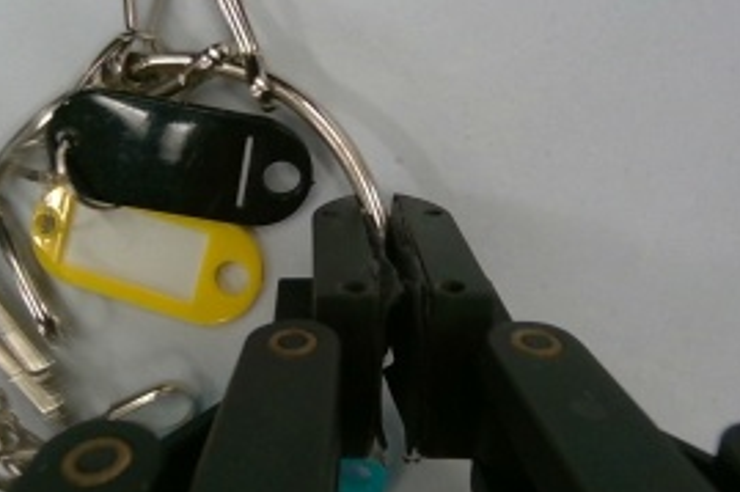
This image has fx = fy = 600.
Q1. Which way should the wrist camera pan, right or left, to push the yellow tag at pixel (171, 262) out of the image soonest?
[A] right
[B] left
A1. A

Q2. Which side of centre would the yellow tag at pixel (171, 262) appear on in a copy of this photo wrongly mirrored left-to-right twice, right or left?
[A] left
[B] right
A2. A

